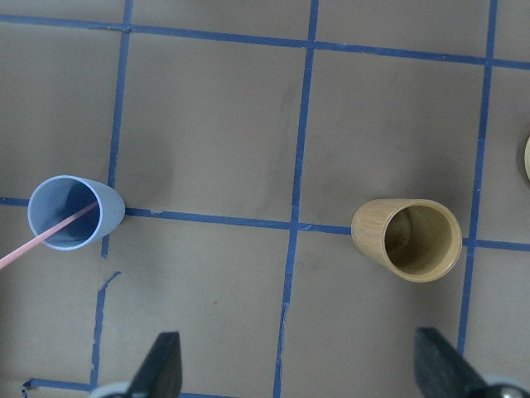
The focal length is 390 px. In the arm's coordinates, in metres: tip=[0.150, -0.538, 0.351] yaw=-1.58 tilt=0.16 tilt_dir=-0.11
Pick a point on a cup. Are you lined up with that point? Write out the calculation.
Cup: at (107, 207)
Spot straight below the gripper: (274, 259)
Gap right in the picture: about -0.183 m
Gap up in the picture: about 0.067 m
Picture right, in the arm's axes = (cos(yaw), sin(yaw)) = (cos(-1.58), sin(-1.58)) = (-0.009, -1.000)
Picture up, in the arm's axes = (-sin(yaw), cos(yaw)) = (1.000, -0.009)
Move = gap right * picture right + gap up * picture up = -0.183 * (-0.009, -1.000) + 0.067 * (1.000, -0.009) = (0.069, 0.182) m
New position = tip + move = (0.150, -0.538) + (0.069, 0.182) = (0.219, -0.356) m
Distance to move = sqrt(0.069^2 + 0.182^2) = 0.195 m
Lined up (within 0.02 m)? 0.195 >= 0.02, so no
